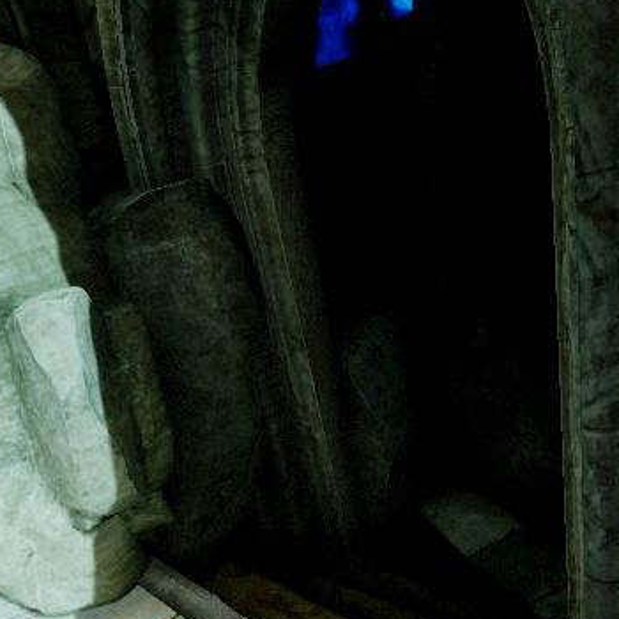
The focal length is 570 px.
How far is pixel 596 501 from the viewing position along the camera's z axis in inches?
89.4

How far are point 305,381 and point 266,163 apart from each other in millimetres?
1883

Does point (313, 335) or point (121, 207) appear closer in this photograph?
point (121, 207)

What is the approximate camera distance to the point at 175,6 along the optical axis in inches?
166

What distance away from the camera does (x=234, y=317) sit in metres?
4.93

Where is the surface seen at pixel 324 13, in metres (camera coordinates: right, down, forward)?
(0.11, -5.25, 11.54)

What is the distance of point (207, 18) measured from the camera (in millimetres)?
4193

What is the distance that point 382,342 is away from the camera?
552 cm

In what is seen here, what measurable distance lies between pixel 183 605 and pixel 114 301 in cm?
272

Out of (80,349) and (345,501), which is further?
(345,501)

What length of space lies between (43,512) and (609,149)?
14.5 ft

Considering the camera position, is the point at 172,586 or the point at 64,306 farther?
the point at 172,586

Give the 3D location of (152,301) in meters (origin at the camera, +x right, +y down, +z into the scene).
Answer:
(-1.32, -0.06, 4.62)

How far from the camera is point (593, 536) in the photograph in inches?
91.6

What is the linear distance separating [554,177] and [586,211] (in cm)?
86

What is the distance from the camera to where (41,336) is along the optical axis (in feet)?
11.9

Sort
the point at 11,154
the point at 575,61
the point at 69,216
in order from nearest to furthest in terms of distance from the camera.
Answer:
the point at 575,61, the point at 11,154, the point at 69,216

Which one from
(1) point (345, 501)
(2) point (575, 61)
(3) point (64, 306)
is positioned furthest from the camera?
(1) point (345, 501)

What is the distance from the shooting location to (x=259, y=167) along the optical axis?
15.4 feet

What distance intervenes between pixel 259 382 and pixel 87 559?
88.3 inches

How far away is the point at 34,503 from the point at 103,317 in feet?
5.62

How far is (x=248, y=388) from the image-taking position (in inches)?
205

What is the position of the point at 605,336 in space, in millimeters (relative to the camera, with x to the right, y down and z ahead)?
(946, 114, 2077)
